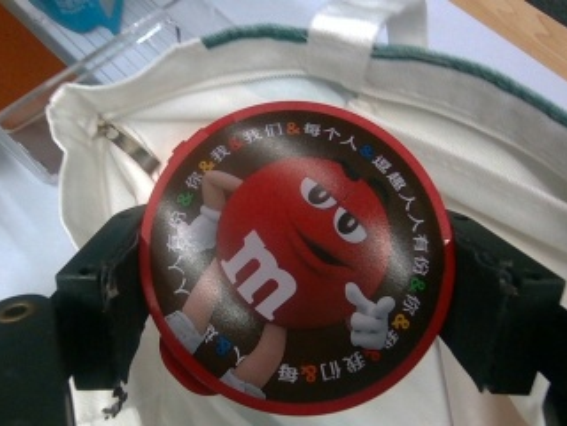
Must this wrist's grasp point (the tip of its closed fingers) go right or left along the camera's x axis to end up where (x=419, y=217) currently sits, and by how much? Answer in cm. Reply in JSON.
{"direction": "right", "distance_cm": 3.0}

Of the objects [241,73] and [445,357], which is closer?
[241,73]

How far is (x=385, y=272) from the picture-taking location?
0.081 meters

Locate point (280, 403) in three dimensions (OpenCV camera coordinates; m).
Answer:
(-0.001, 0.037, 0.075)

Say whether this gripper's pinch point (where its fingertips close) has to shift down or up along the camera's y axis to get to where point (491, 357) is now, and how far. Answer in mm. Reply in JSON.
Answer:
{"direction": "down", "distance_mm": 19}

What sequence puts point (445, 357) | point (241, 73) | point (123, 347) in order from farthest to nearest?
point (445, 357) → point (241, 73) → point (123, 347)

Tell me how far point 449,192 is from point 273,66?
10.0 centimetres

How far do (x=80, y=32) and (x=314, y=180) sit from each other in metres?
0.287

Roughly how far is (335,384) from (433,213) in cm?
4.0

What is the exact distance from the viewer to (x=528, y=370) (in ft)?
0.238

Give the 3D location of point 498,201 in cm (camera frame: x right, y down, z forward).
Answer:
(9.2, -0.5, 17.5)

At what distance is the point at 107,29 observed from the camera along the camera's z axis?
0.286 meters

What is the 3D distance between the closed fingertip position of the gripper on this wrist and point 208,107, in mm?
100

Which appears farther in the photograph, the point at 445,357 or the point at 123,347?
the point at 445,357

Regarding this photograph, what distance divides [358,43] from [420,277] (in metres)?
0.090

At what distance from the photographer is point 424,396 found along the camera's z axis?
222 millimetres

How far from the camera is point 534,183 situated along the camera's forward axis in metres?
0.162

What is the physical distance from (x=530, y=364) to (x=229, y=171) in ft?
0.218

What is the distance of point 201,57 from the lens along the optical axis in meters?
0.160

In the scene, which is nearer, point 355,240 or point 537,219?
point 355,240

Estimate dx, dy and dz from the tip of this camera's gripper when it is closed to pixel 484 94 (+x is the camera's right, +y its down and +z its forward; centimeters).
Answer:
(7.0, -4.6, 2.4)

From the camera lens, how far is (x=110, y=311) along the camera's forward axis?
0.065m

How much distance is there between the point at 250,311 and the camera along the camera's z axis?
78 millimetres

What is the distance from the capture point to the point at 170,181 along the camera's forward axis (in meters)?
0.080

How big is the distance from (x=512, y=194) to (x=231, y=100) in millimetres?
128

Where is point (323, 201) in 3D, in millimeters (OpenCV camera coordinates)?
(8, -2, 82)

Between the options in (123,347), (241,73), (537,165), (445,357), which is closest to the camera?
(123,347)
